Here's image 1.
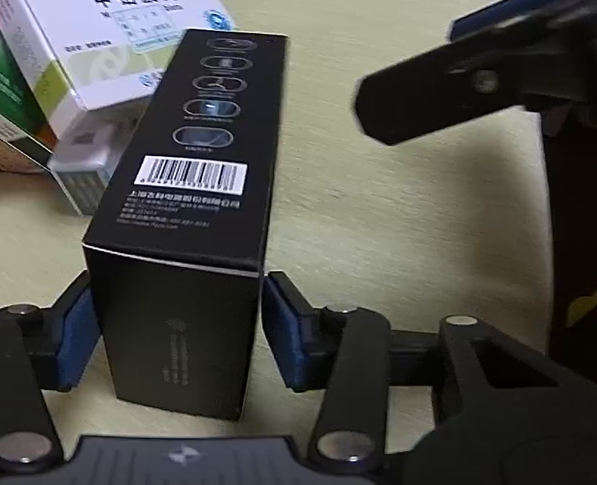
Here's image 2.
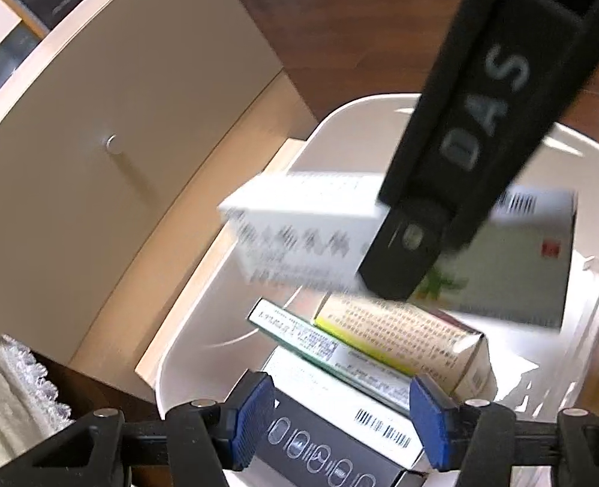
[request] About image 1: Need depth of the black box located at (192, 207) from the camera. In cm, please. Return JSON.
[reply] {"value_cm": 12.8}
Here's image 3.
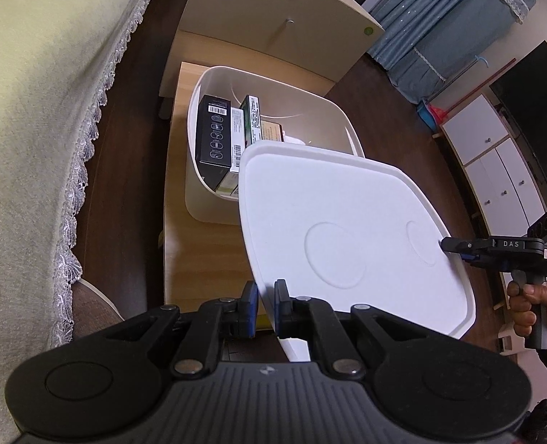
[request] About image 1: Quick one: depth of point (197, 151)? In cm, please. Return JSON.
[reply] {"value_cm": 14.2}
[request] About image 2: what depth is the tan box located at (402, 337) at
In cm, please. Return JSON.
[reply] {"value_cm": 24.4}
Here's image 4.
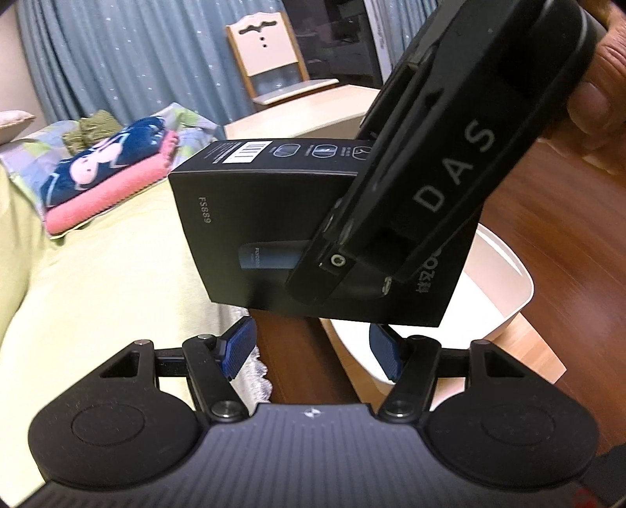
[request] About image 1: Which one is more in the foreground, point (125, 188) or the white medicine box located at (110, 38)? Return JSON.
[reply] {"value": "point (125, 188)"}
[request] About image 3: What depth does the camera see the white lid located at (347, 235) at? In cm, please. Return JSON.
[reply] {"value_cm": 22.2}
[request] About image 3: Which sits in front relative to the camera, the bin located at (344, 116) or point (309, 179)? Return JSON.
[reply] {"value": "point (309, 179)"}
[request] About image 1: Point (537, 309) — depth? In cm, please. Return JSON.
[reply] {"value_cm": 21.4}
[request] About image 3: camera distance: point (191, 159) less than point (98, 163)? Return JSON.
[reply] {"value": true}
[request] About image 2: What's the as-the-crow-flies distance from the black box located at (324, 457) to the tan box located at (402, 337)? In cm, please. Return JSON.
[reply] {"value_cm": 8.0}
